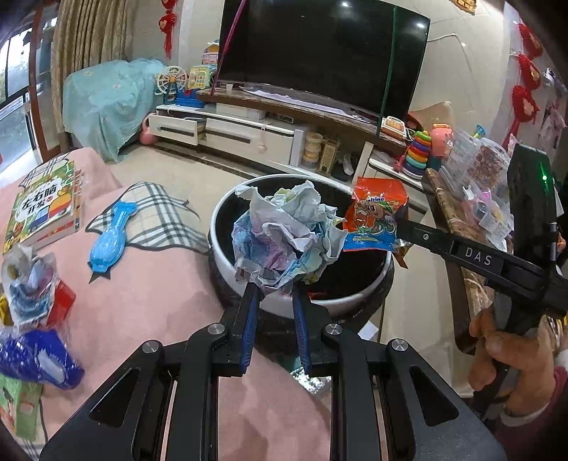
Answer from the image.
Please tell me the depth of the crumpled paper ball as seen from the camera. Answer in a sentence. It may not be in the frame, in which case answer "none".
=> Its depth is about 9.7 cm.
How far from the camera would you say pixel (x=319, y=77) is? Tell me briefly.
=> Depth: 96.1 cm.
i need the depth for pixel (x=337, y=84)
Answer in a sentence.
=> Its depth is about 94.7 cm.
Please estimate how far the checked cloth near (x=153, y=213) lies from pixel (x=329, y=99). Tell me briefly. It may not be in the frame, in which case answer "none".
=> 115.5 cm or so.
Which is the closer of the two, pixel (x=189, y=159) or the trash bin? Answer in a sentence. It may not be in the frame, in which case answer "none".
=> The trash bin is closest.
